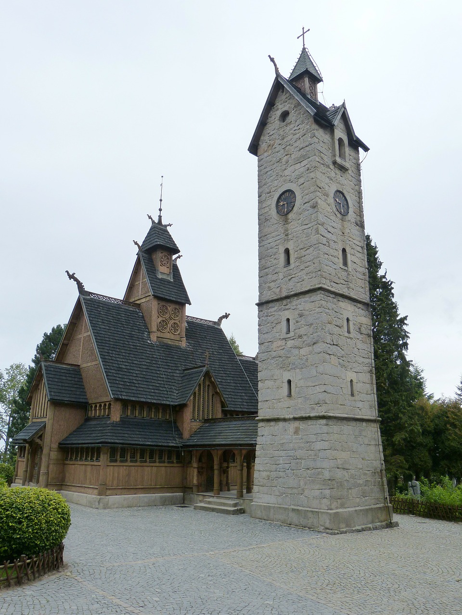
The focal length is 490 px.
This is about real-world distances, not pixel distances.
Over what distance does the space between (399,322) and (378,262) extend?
3.81 m

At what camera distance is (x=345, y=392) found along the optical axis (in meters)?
16.4

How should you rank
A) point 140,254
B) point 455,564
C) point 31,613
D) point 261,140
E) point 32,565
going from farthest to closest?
point 140,254 > point 261,140 > point 455,564 > point 32,565 > point 31,613

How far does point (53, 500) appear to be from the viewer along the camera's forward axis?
9.73 metres

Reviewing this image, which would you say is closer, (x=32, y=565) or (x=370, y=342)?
(x=32, y=565)

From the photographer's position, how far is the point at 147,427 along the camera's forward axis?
22.3 meters

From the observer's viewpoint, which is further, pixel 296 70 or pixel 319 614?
pixel 296 70

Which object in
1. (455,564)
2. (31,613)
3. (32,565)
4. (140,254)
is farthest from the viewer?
(140,254)

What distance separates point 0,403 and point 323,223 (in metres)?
45.8

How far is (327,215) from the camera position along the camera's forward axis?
17781 millimetres

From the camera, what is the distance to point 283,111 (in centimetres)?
1992

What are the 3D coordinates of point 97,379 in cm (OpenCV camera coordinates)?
(-639, 344, 2327)

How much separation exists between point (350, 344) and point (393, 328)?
1096cm

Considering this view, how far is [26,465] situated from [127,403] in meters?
6.70

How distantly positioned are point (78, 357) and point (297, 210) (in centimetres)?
1411

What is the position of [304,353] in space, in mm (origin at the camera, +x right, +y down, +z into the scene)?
(2500, 1566, 16578)

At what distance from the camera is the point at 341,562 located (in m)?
10.8

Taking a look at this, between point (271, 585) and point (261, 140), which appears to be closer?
point (271, 585)

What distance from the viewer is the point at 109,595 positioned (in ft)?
26.2

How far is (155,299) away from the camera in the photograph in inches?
1058

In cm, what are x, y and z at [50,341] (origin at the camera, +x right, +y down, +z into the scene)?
(-1483, 279, 4003)

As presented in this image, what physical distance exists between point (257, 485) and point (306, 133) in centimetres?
1313

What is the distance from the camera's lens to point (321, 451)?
15.3 metres
